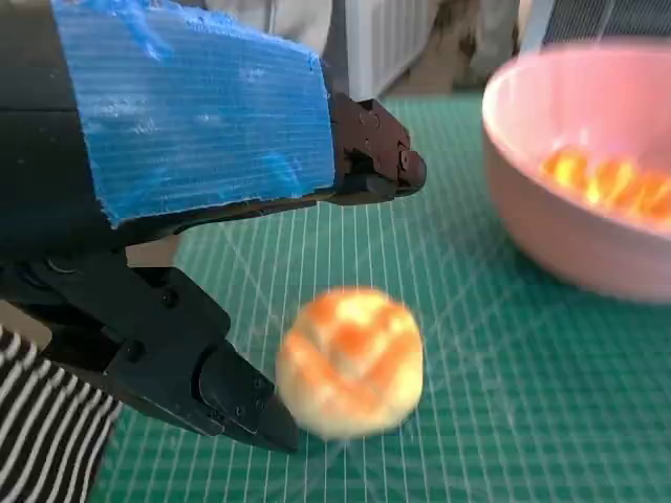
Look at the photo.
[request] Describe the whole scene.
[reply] A black robotic gripper with blue tape on its upper part reaches over a green surface marked with lines, next to a small golden-brown and cream bun-like item. A pink bowl holding something orange and yellow sits on the right, and black-and-white striped material shows at the lower left. The background is blurry.
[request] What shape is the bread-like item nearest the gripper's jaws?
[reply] Roughly round
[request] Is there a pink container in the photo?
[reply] Yes, there is.
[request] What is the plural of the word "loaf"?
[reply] Loaves
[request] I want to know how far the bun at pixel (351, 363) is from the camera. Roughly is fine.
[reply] It's about 19 cm away.
